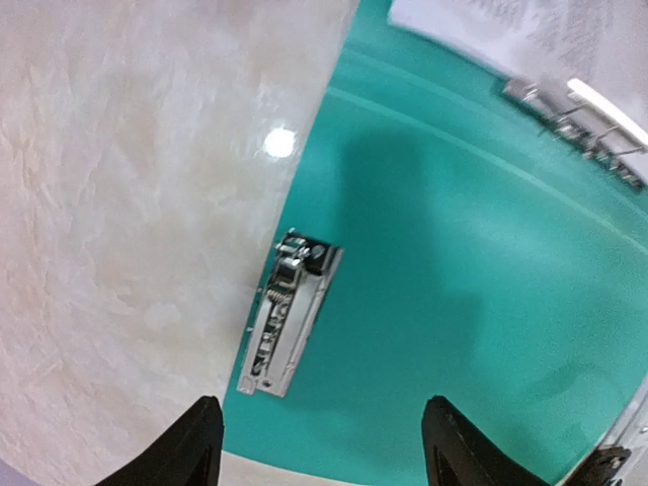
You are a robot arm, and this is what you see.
[INFO] the small metal clip measured width: 29 mm
[INFO] the small metal clip distance from lens: 177 mm
